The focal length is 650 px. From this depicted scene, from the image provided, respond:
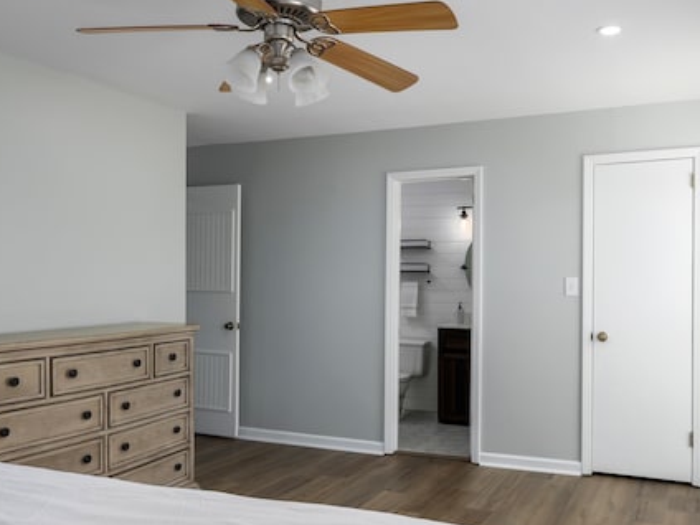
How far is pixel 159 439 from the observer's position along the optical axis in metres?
3.67

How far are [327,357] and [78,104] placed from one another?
2.42 m

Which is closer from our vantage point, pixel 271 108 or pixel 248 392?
pixel 271 108

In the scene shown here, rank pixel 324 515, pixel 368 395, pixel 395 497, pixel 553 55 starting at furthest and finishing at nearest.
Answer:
pixel 368 395 → pixel 395 497 → pixel 553 55 → pixel 324 515

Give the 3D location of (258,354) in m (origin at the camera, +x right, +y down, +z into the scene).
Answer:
(-0.73, 0.74, 5.32)

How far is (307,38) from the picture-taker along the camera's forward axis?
3.00m

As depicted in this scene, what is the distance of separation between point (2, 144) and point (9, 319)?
2.90 feet

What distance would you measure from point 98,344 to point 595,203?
3070 mm

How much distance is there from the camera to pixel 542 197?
14.3 ft

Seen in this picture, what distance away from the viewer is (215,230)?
536 cm

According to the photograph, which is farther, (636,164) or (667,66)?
(636,164)

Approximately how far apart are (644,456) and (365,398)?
198 centimetres

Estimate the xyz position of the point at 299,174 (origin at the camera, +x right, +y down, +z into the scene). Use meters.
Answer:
(-0.39, -0.69, 5.19)

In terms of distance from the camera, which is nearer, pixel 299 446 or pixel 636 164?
pixel 636 164

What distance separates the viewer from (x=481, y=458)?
4.47m

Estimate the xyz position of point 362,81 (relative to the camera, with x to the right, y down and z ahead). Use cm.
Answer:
(8, -102, 372)

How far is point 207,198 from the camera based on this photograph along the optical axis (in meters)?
5.43

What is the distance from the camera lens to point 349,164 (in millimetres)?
4998

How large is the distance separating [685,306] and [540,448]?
52.1 inches

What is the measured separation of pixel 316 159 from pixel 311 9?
2.97m

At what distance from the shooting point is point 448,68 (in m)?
3.47

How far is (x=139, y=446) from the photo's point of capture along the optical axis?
3.53 meters

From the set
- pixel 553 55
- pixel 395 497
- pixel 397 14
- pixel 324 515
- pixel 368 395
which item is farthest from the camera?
pixel 368 395
